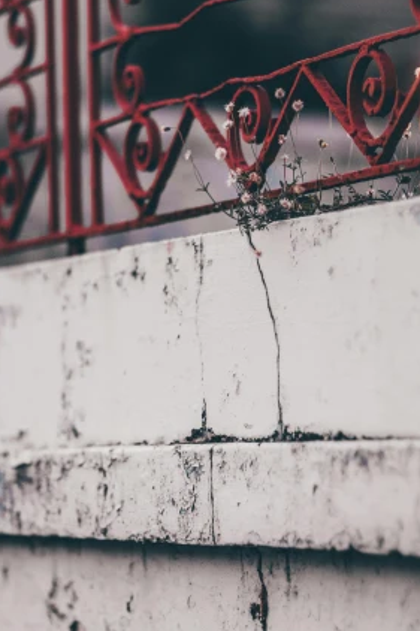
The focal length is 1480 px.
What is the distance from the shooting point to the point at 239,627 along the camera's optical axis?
3031mm

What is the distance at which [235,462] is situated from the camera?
2.96 m

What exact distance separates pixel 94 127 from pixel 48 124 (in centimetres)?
31

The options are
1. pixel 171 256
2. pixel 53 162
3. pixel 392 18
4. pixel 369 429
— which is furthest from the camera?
pixel 392 18

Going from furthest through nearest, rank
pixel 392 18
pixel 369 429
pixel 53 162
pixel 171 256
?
pixel 392 18 → pixel 53 162 → pixel 171 256 → pixel 369 429

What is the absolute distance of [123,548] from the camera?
11.0 feet

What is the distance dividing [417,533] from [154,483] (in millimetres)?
808

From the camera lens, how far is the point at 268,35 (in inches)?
607

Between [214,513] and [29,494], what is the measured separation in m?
0.73

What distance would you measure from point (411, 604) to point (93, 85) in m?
1.65

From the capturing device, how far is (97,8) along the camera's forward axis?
13.1ft

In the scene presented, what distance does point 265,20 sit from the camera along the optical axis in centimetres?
1548

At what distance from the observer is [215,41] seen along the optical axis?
1531cm

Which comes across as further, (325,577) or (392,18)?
(392,18)

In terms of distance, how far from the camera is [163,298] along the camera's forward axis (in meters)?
3.27

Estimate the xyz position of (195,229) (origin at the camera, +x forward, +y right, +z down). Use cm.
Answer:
(1091, -11, -63)

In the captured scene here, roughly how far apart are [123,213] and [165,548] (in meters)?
9.04

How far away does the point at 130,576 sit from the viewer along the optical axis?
335cm

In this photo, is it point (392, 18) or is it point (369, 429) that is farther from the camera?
point (392, 18)

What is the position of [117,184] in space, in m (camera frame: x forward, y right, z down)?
(12.24, -0.77, -1.08)

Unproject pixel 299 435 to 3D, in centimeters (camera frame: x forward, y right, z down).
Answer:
(288, 17, 23)

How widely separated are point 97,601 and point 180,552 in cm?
37

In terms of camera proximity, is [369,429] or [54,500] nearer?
[369,429]
